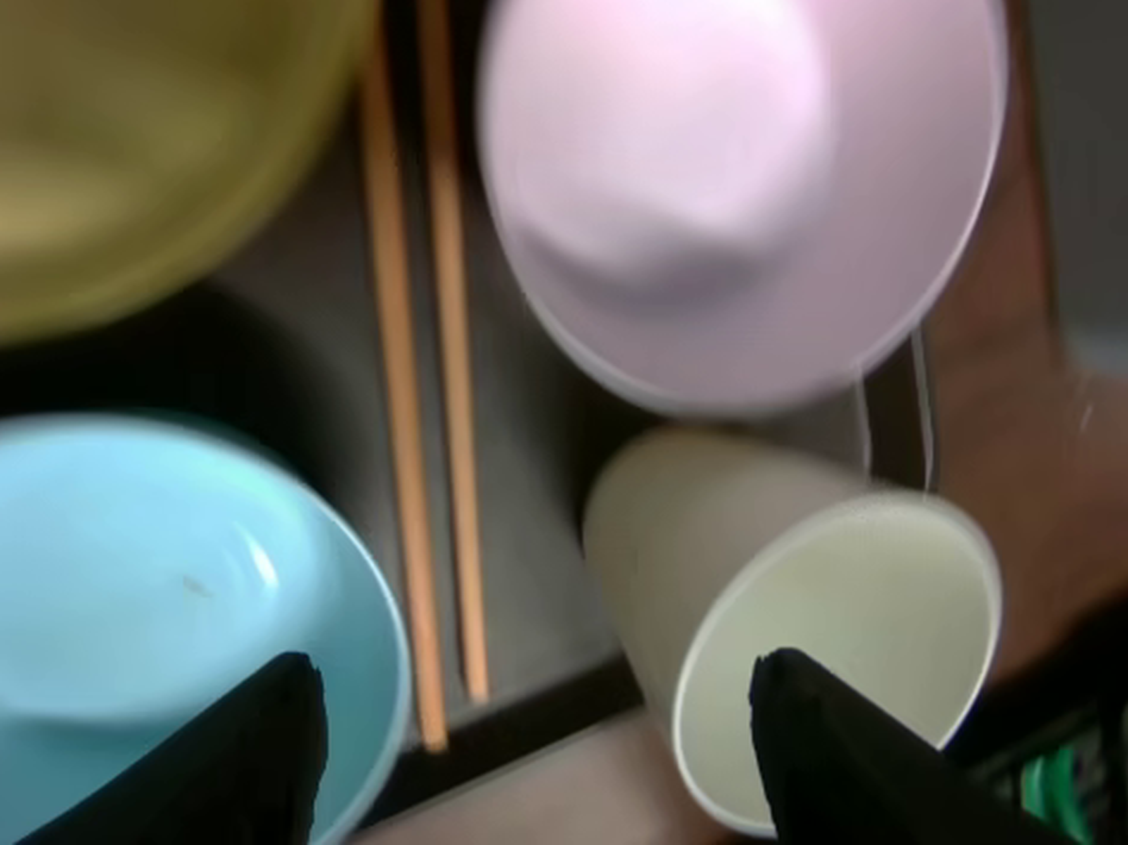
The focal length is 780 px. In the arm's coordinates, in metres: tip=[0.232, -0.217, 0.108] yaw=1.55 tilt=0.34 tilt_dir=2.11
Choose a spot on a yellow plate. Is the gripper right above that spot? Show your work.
Yellow plate: at (41, 141)
Where the gripper would land: (400, 430)
Gap right in the picture ~ -0.074 m
Gap up in the picture ~ 0.069 m
Picture right, in the arm's axes = (cos(yaw), sin(yaw)) = (cos(1.55), sin(1.55)) = (0.021, 1.000)
Picture up, in the arm's axes = (-sin(yaw), cos(yaw)) = (-1.000, 0.021)
Move = gap right * picture right + gap up * picture up = -0.074 * (0.021, 1.000) + 0.069 * (-1.000, 0.021) = (-0.071, -0.073) m
Target = tip + move = (0.232, -0.217) + (-0.071, -0.073) = (0.161, -0.290) m
Length of the move = sqrt((-0.071)**2 + (-0.073)**2) = 0.102 m
Lined up (within 0.02 m)? 0.102 >= 0.02, so no
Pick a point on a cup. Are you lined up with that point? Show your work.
Cup: at (760, 555)
Where the gripper would land: (400, 430)
Gap right in the picture ~ 0.057 m
Gap up in the picture ~ -0.006 m
Picture right, in the arm's axes = (cos(yaw), sin(yaw)) = (cos(1.55), sin(1.55)) = (0.021, 1.000)
Picture up, in the arm's axes = (-sin(yaw), cos(yaw)) = (-1.000, 0.021)
Move = gap right * picture right + gap up * picture up = 0.057 * (0.021, 1.000) + (-0.006) * (-1.000, 0.021) = (0.007, 0.057) m
Target = tip + move = (0.232, -0.217) + (0.007, 0.057) = (0.239, -0.160) m
Length of the move = sqrt(0.007**2 + 0.057**2) = 0.057 m
Lined up (within 0.02 m)? 0.057 >= 0.02, so no
